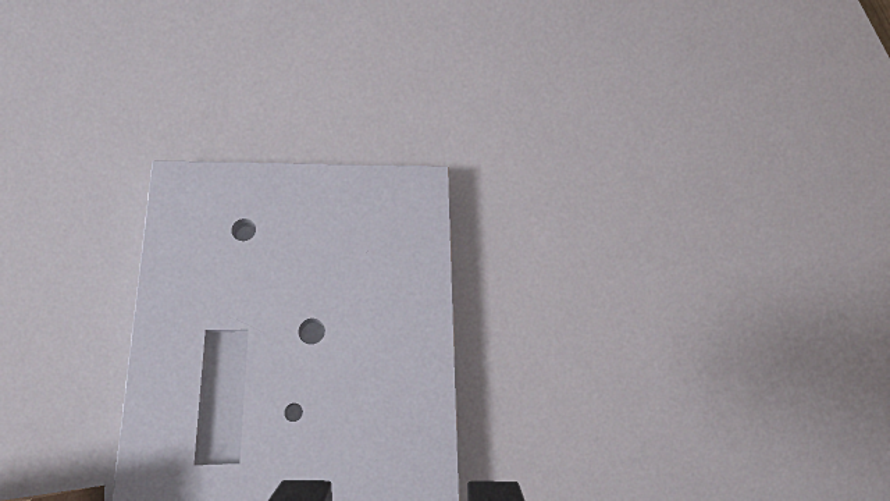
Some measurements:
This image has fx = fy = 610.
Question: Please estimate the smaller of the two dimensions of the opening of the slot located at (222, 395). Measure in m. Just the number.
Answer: 0.015

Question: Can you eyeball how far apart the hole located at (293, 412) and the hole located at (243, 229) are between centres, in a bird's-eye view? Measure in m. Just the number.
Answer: 0.072

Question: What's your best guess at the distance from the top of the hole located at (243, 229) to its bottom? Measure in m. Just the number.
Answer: 0.009

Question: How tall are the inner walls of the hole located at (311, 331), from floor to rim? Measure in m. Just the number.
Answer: 0.009

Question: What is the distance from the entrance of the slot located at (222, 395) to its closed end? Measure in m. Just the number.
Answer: 0.005

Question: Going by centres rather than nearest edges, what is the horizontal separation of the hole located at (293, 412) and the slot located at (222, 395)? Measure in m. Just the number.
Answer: 0.026

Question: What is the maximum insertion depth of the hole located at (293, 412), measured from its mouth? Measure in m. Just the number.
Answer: 0.007

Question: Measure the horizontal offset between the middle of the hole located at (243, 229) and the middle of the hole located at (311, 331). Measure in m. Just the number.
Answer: 0.048

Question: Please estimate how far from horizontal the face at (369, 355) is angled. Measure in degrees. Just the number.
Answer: 0

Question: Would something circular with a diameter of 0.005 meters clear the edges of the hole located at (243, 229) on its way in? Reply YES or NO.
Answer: YES

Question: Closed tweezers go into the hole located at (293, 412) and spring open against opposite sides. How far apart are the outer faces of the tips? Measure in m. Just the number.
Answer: 0.007

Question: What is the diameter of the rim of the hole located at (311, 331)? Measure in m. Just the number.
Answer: 0.010

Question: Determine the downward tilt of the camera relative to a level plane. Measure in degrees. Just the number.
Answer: 72

